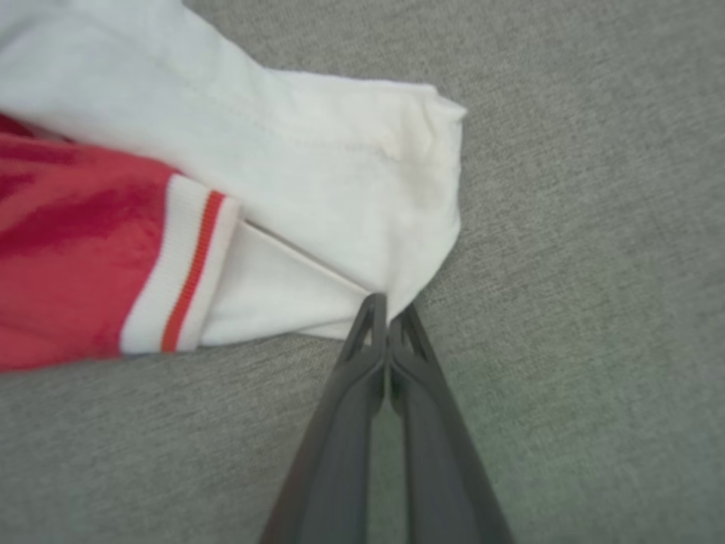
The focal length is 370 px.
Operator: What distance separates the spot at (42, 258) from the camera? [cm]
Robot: The camera is 9.8 cm from the spot at (42, 258).
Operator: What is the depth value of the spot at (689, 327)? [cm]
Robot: Maybe 9.2 cm.
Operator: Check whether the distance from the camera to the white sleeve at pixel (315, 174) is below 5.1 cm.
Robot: no
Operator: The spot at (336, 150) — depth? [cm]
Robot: Maybe 10.2 cm.
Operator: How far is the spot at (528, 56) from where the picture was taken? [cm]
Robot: Approximately 10.5 cm.
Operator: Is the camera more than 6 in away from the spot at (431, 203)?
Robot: no
